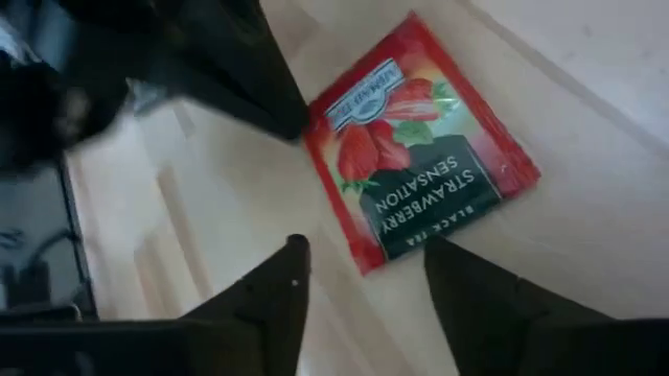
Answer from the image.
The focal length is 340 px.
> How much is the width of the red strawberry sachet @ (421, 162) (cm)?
about 6.5 centimeters
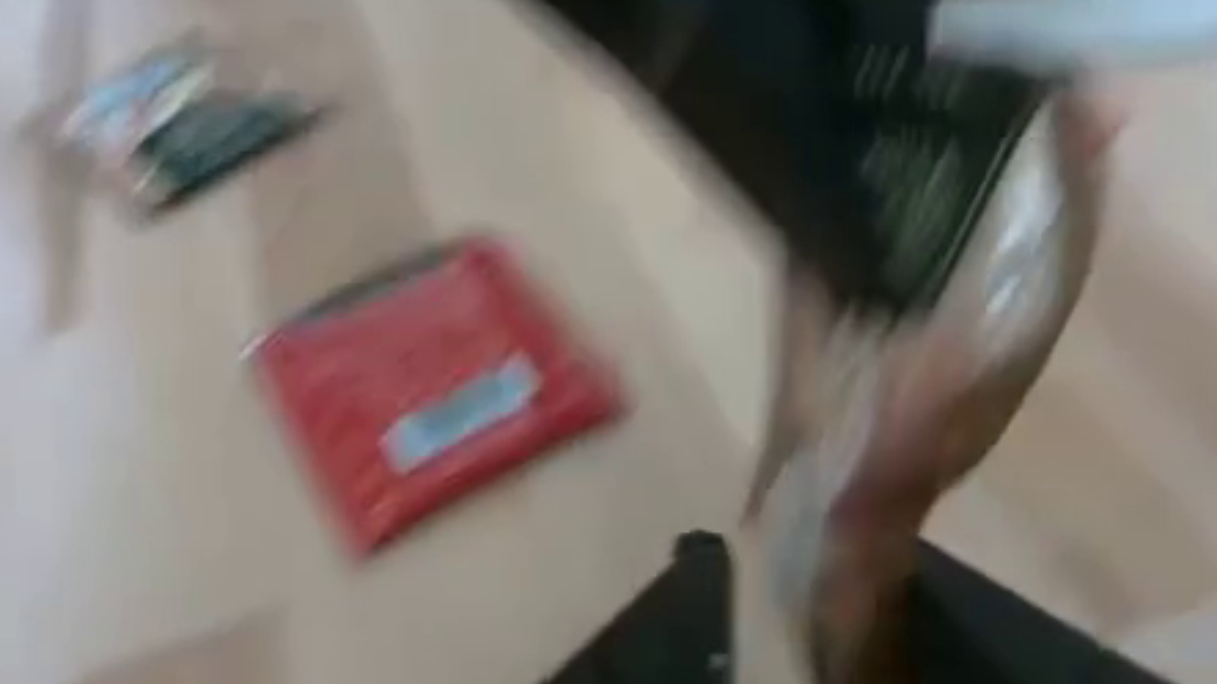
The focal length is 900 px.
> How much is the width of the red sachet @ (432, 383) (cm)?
about 6.2 centimeters
